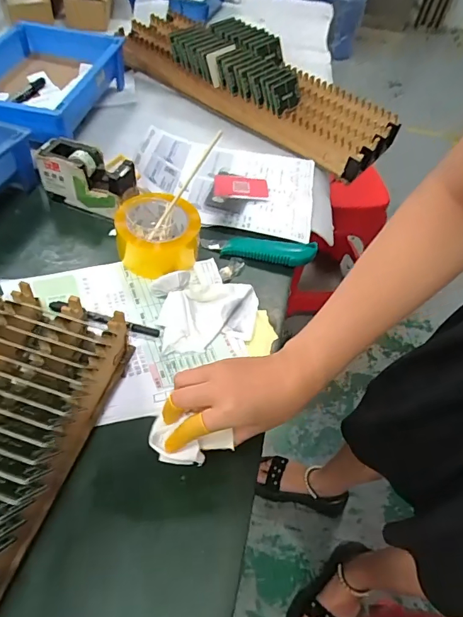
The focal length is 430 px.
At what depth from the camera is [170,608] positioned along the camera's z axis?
1.130 ft

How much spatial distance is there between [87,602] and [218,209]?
1.699 feet

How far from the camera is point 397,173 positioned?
2035mm

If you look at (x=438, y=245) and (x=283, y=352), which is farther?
(x=283, y=352)

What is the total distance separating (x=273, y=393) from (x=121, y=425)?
165 mm

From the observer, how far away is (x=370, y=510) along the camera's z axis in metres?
1.120

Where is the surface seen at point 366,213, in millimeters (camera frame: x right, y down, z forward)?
(363, -253, 1199)

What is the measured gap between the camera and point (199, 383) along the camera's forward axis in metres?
0.393

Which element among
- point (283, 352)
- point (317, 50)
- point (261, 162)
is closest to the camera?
point (283, 352)

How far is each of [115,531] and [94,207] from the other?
43.7cm

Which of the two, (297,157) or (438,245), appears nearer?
(438,245)

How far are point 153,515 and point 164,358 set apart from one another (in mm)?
171

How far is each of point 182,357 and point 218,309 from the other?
8.2cm

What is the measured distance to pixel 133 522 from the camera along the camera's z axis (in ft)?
1.206

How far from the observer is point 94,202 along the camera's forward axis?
1.980ft

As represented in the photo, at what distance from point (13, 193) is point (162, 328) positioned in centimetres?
34.3

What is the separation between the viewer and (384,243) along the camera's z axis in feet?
1.278

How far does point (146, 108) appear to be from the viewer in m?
0.798

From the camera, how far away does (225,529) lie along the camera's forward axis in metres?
0.379

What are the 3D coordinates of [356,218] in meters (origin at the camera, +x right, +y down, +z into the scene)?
(0.332, -0.237, 1.188)

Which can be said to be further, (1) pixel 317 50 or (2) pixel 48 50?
(1) pixel 317 50

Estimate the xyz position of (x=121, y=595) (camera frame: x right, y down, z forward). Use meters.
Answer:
(-0.094, 0.245, 0.341)

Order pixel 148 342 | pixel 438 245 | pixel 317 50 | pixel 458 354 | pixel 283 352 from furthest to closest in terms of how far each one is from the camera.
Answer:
pixel 317 50, pixel 458 354, pixel 148 342, pixel 283 352, pixel 438 245
